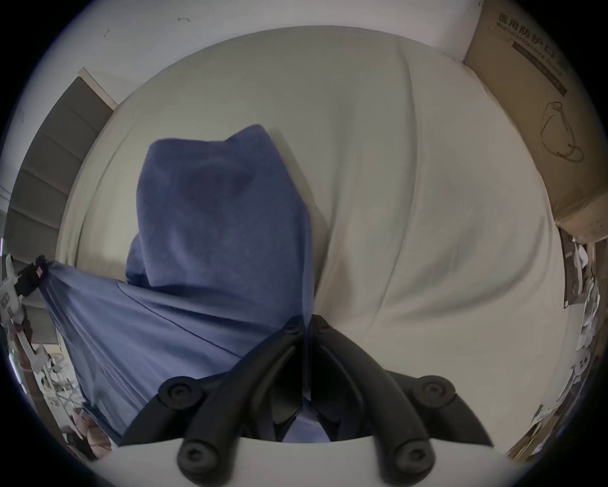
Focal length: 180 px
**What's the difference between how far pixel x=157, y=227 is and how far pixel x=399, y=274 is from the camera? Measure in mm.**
23

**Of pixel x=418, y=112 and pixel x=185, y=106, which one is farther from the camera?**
pixel x=185, y=106

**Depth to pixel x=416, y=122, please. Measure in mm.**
137

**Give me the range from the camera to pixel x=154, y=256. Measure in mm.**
132

